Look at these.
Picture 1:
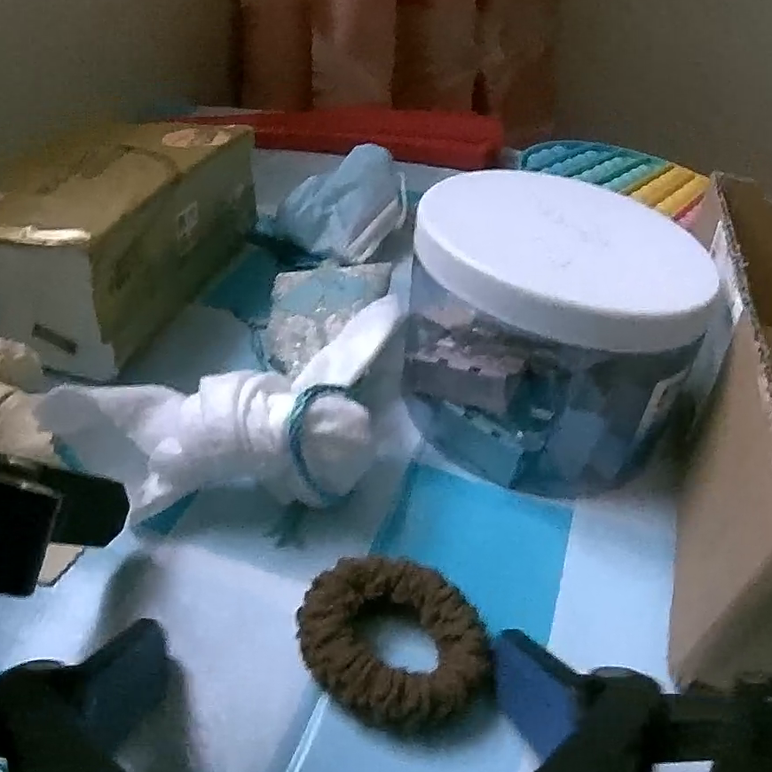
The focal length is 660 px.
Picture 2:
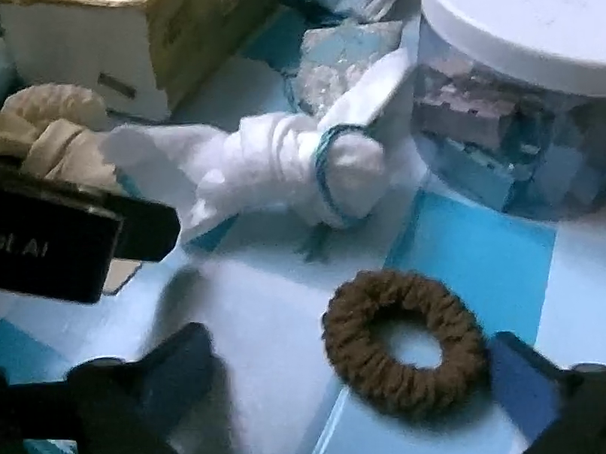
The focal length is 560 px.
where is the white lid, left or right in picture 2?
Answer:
right
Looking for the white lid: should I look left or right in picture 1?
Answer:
right
